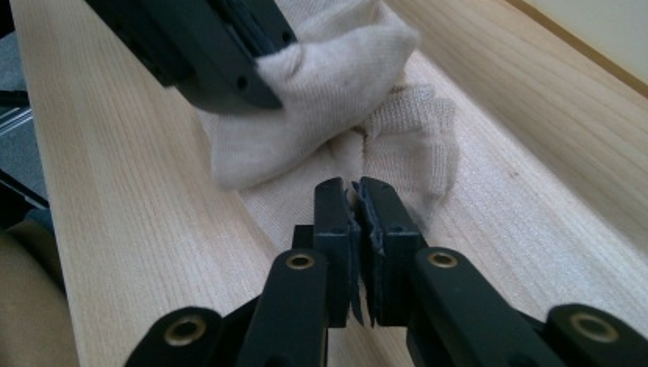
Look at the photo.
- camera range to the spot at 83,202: 14cm.
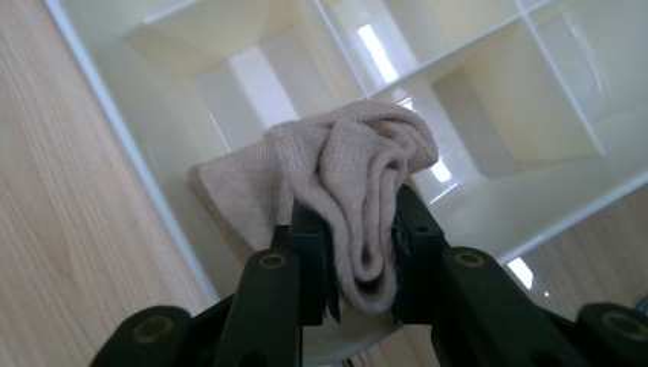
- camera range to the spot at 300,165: 8cm.
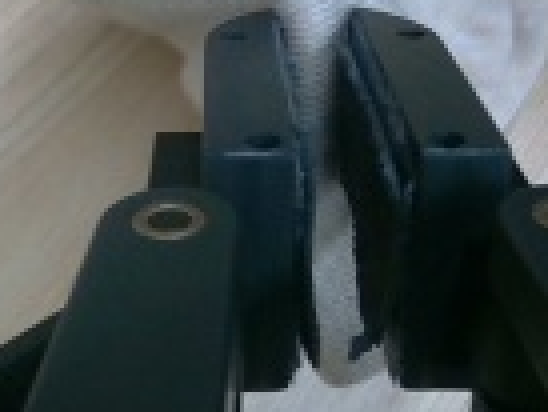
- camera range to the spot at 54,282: 14cm.
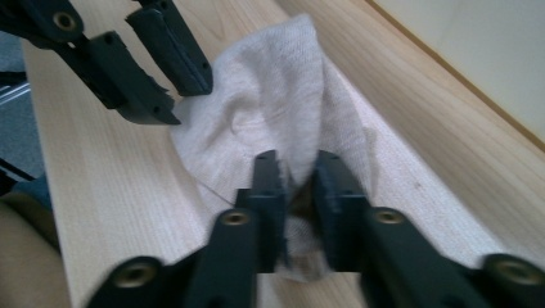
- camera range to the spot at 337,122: 10cm.
